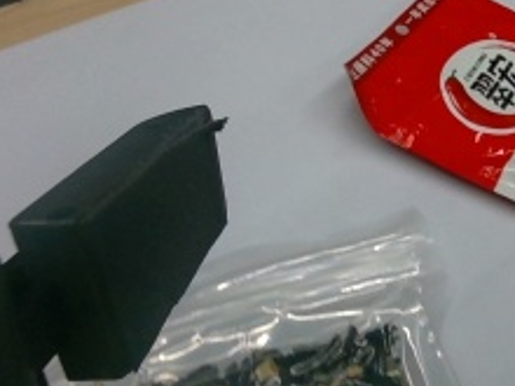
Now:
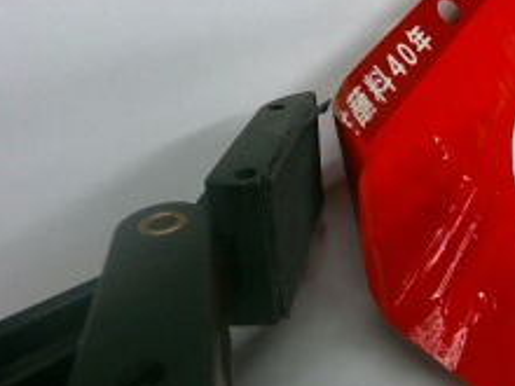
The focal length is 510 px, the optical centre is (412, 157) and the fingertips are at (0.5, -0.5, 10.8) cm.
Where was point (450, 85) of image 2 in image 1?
[404, 57]
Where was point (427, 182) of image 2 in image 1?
[393, 92]
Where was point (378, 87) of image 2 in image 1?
[367, 61]
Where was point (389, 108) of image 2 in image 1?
[373, 68]
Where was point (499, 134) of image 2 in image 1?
[433, 73]
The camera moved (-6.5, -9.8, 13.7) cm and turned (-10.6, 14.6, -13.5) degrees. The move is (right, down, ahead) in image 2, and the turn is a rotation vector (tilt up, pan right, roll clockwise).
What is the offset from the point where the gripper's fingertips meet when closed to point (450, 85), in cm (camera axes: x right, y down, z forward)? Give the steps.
Match in image 1: (404, 57)
Lens distortion: small
With the camera's turn undone = (404, 57) rotated by (10.6, -14.6, 13.5) degrees = (305, -66)
Parallax in y = -66 - 85 = -151 px
Pixels from centre = -66 - 157 = -223 px
Depth = (focal length * move down - pixels from centre * move ahead) / parallax = (510 * (-9.8) - (-223) * 13.7) / (-151) = (-4998 - (-3055.1)) / (-151) = -1942.9 / (-151) = 12.9 cm
Right of the camera = (x - centre x) * depth / focal length = (450 - 412) * 12.9 / 510 = 1.0 cm
Down from the camera = (y - centre y) * depth / focal length = (85 - 157) * 12.9 / 510 = -1.8 cm
Offset = (right, down, depth) - fingertips = (1.0, -1.8, 12.9) - (0.5, -0.5, 10.8) = (0.5, -1.3, 2.1) cm
Would the fingertips close on that exact spot? no
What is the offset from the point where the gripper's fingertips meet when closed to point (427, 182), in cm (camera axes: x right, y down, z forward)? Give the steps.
Match in image 1: (393, 92)
Lens distortion: small
With the camera's turn undone = (393, 92) rotated by (10.6, -14.6, 13.5) degrees = (285, -31)
Parallax in y = -31 - 182 = -213 px
Pixels from centre = -31 - 157 = -188 px
Depth = (focal length * move down - pixels from centre * move ahead) / parallax = (510 * (-9.8) - (-188) * 13.7) / (-213) = (-4998 - (-2575.6)) / (-213) = -2422.4 / (-213) = 11.4 cm
Right of the camera = (x - centre x) * depth / focal length = (427 - 412) * 11.4 / 510 = 0.3 cm
Down from the camera = (y - centre y) * depth / focal length = (182 - 157) * 11.4 / 510 = 0.6 cm
Offset = (right, down, depth) - fingertips = (0.3, 0.6, 11.4) - (0.5, -0.5, 10.8) = (-0.2, 1.1, 0.6) cm
Would the fingertips close on that exact spot? maybe
